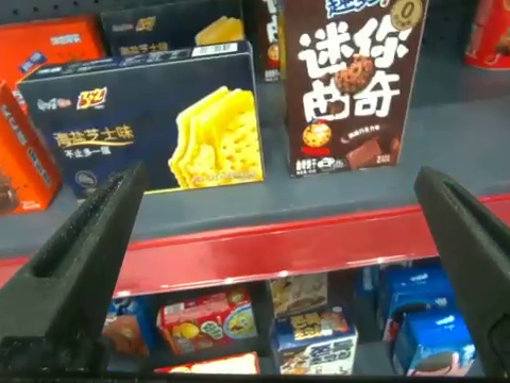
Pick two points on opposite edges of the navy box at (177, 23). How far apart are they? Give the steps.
Real size: about 16.0 cm
Edges: (105, 32), (242, 16)
Size in pixels = sqrt((242 - 105)^2 + (32 - 16)^2) = 138 px
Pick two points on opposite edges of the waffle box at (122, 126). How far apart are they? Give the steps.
Real size: about 16.0 cm
Edges: (44, 136), (255, 110)
Size in pixels = sqrt((255 - 44)^2 + (136 - 110)^2) = 213 px
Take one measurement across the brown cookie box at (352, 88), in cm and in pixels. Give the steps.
Real size: about 9.3 cm
Edges: (285, 88), (411, 88)
Size in pixels = 411 - 285 = 126 px
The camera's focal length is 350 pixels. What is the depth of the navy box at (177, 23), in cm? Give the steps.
Distance = focal length * real size / size in pixels = 350 * 16.0 / 138 = 40.6 cm
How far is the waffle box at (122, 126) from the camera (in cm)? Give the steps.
Distance = focal length * real size / size in pixels = 350 * 16.0 / 213 = 26.3 cm
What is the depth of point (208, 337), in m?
0.606
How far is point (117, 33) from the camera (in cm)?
40.4
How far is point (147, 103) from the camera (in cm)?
24.4
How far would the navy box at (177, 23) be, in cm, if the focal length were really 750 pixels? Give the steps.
Distance = focal length * real size / size in pixels = 750 * 16.0 / 138 = 87.0 cm
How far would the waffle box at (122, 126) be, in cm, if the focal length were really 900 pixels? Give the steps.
Distance = focal length * real size / size in pixels = 900 * 16.0 / 213 = 67.6 cm
